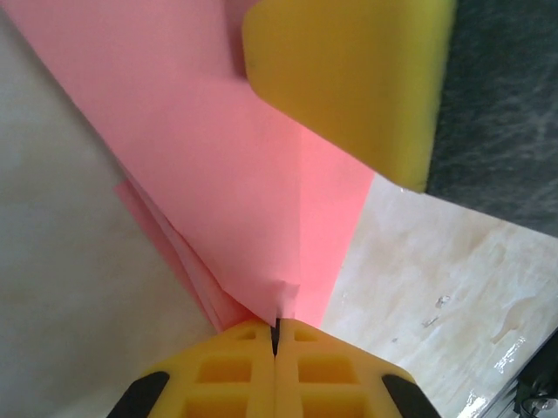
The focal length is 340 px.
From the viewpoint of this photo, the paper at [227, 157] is three inches away.
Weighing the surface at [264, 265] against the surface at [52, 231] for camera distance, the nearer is the surface at [52, 231].
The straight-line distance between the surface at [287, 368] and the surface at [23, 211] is two inches.
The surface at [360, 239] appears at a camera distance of four inches.
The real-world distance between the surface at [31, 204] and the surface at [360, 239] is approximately three inches.
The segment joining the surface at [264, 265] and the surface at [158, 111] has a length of two inches.
